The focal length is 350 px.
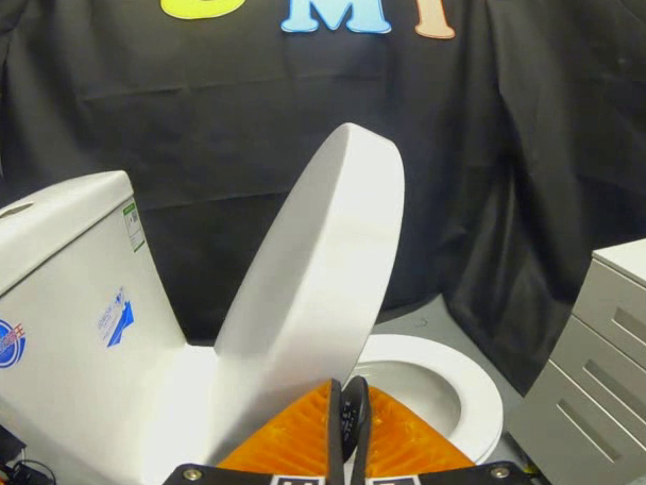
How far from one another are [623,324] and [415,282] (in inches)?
34.30

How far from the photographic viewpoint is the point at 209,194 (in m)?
0.93

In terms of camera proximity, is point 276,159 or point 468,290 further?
point 468,290

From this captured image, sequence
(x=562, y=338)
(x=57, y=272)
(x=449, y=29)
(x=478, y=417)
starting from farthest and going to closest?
(x=449, y=29) → (x=562, y=338) → (x=478, y=417) → (x=57, y=272)

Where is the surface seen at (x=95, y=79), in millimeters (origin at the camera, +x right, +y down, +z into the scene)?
(-685, -540, 750)

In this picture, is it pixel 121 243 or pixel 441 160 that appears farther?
pixel 441 160

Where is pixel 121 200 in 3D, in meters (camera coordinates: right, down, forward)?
(-0.226, -0.053, 0.341)

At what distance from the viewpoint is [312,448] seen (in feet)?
0.29

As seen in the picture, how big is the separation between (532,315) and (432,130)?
798mm

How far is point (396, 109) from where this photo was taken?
3.349ft

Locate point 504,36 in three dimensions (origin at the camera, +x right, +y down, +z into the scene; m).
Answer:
(0.651, -0.882, 0.943)

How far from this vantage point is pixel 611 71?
0.64 metres

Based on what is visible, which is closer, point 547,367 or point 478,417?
point 478,417

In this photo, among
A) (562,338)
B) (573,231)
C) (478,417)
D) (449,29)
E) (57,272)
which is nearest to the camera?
(57,272)

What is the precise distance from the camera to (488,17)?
38.40 inches

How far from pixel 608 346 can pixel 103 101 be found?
129.2 cm

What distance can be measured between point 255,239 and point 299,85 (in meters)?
0.53

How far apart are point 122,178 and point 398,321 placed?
0.95 metres

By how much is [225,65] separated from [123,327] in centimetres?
88.7

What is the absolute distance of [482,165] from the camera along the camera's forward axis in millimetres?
1110

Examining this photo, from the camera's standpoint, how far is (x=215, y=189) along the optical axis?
93.5cm

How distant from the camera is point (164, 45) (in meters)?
0.80

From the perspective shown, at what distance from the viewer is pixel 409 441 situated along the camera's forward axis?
88 millimetres
